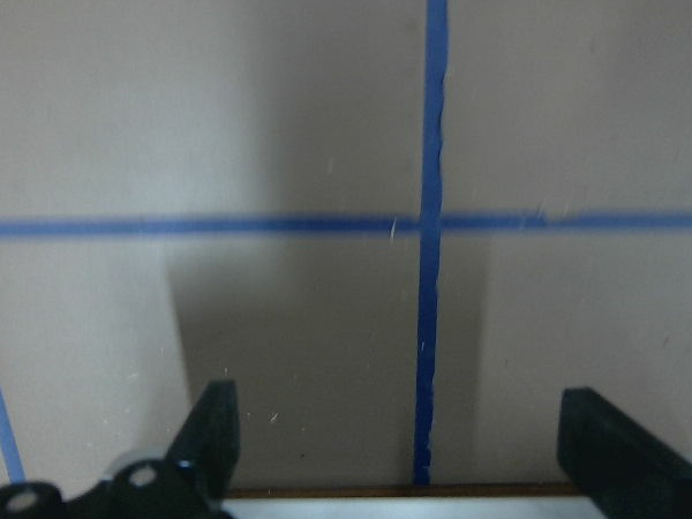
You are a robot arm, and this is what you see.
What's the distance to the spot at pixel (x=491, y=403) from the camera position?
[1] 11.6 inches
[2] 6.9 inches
[1] 11.6 inches
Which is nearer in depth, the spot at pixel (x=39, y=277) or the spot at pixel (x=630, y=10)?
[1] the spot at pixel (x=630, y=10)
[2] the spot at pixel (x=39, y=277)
[1] the spot at pixel (x=630, y=10)
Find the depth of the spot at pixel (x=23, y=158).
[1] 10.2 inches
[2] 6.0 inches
[1] 10.2 inches
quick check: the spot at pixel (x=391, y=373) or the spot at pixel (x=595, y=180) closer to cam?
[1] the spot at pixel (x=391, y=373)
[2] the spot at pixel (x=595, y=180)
[2] the spot at pixel (x=595, y=180)
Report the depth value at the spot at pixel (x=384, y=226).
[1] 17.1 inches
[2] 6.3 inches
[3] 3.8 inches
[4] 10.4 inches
[4] 10.4 inches
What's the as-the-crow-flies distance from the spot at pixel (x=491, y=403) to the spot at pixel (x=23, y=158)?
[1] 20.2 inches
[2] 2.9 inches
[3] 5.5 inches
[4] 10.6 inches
[4] 10.6 inches
